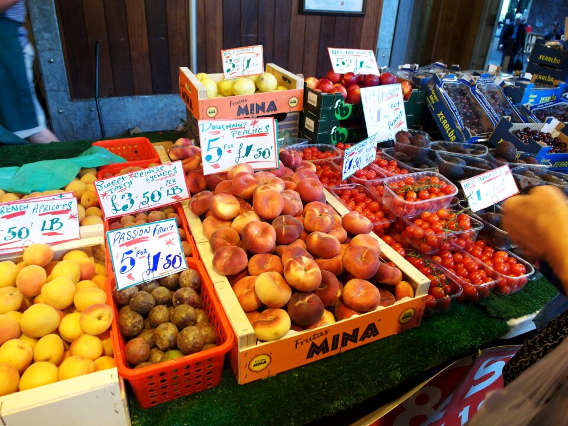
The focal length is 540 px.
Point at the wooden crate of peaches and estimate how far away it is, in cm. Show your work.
Location: (293, 251)
Opposite edges: (194, 196), (391, 304)
Apparent size = sqrt((391 - 194)**2 + (304 - 196)**2) = 225 px
Physical size ~ 36.8 cm
Distance = focal length * physical size / apparent size = 540 * 36.8 / 225 = 88.3 cm
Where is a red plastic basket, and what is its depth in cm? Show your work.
Location: (182, 367)
Opposite edges: (135, 396), (222, 309)
Apparent size = sqrt((222 - 135)**2 + (396 - 309)**2) = 123 px
Physical size ~ 17.3 cm
Distance = focal length * physical size / apparent size = 540 * 17.3 / 123 = 76.0 cm
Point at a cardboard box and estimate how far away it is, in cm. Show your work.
Location: (316, 338)
Opposite edges: (235, 331), (425, 305)
Apparent size = sqrt((425 - 235)**2 + (331 - 305)**2) = 192 px
Physical size ~ 29.6 cm
Distance = focal length * physical size / apparent size = 540 * 29.6 / 192 = 83.2 cm
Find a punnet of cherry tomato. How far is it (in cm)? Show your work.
Location: (440, 231)
Opposite edges: (401, 232), (482, 227)
Apparent size = sqrt((482 - 401)**2 + (232 - 227)**2) = 81 px
Physical size ~ 15.9 cm
Distance = focal length * physical size / apparent size = 540 * 15.9 / 81 = 106.0 cm
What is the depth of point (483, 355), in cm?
93.1
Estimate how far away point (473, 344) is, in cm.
90.2
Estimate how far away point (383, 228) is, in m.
1.110
